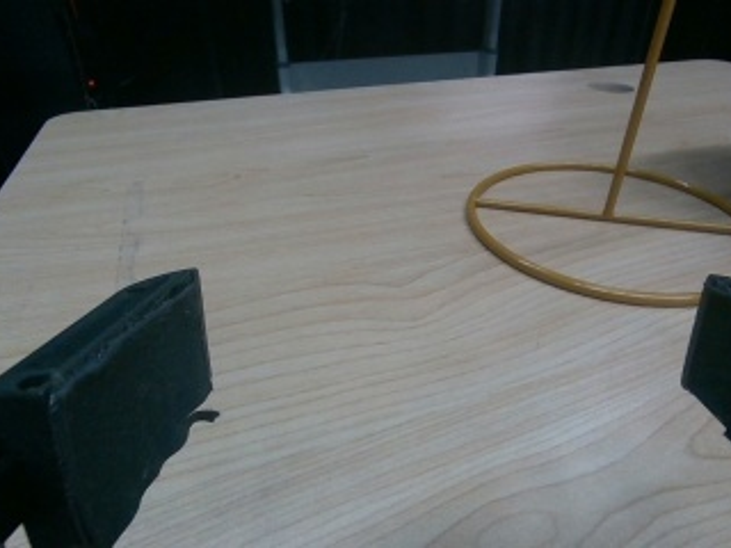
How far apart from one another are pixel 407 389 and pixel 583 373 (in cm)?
6.6

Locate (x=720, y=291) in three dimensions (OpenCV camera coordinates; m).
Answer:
(0.061, 0.003, 0.081)

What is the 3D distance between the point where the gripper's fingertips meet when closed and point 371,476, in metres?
0.066

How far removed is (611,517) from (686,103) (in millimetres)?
488

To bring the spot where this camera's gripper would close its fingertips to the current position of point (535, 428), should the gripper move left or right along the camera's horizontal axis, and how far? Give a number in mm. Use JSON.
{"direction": "right", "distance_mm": 38}

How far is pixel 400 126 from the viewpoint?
0.425 meters

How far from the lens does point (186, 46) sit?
1573mm

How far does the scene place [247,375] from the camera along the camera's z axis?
186 millimetres

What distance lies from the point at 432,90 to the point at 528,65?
81.62 inches

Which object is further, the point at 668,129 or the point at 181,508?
the point at 668,129

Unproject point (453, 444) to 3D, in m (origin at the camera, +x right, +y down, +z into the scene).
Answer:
(0.028, 0.054, 0.156)

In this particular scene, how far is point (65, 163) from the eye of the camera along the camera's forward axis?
36.9 centimetres

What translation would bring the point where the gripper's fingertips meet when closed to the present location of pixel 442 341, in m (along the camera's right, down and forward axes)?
(0.013, 0.019, 0.084)

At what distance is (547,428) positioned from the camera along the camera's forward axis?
159mm

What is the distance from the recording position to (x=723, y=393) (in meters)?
0.081

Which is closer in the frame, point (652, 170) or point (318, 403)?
point (318, 403)

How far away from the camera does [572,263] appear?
23.9 cm

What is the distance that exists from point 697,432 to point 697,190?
20.2cm

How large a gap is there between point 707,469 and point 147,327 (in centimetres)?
16.1

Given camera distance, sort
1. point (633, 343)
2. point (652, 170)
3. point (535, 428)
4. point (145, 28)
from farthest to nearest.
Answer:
1. point (145, 28)
2. point (652, 170)
3. point (633, 343)
4. point (535, 428)

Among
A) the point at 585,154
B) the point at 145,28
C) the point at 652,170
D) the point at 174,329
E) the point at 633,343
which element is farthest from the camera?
the point at 145,28

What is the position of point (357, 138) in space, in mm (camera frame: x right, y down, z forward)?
(-6, -109, 401)

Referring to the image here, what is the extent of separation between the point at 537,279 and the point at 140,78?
1884mm

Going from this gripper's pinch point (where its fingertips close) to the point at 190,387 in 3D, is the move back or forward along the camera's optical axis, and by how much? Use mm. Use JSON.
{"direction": "back", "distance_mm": 25}

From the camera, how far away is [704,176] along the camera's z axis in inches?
12.73

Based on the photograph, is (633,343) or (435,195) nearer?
(633,343)

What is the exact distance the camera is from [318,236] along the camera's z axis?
0.271 m
